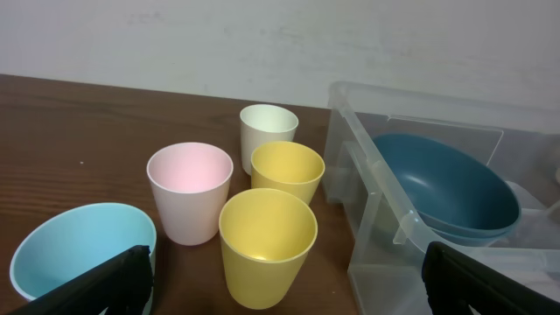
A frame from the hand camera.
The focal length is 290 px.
**If the white cup @ (269, 122) tows the blue cup @ (94, 231) behind it, which way is the pair heading in the image, right or left?**
right

**Suppose the robot is aiming for the blue cup @ (94, 231) but is positioned above the pink cup @ (189, 167) by mistake. To fix this, should it move left or right?**
left

**To set a sponge in the opposite half of the image from the pink cup @ (189, 167), should the robot put it in the left or right half?**
right

**After exchanging the positions of the white cup @ (269, 122) and the blue cup @ (94, 231), would the camera see the blue cup @ (94, 231) as the nearer of the two?**
no

